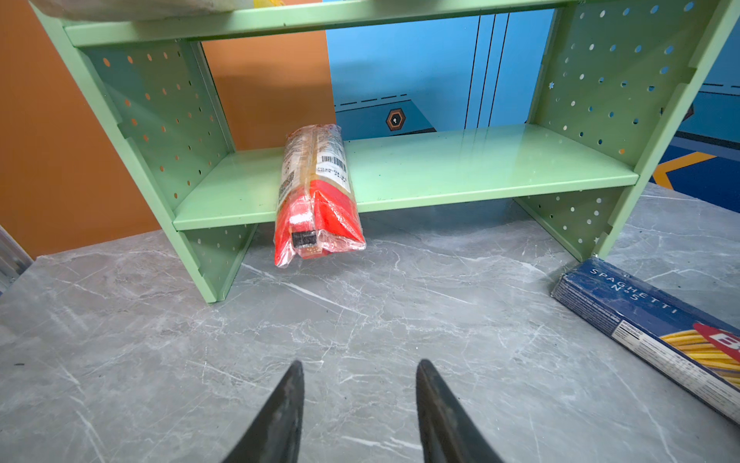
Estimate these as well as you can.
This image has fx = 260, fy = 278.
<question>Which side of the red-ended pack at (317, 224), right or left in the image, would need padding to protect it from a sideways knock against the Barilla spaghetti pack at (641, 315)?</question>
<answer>right</answer>
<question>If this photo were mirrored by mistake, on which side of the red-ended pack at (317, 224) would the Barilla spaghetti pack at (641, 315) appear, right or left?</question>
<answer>left</answer>
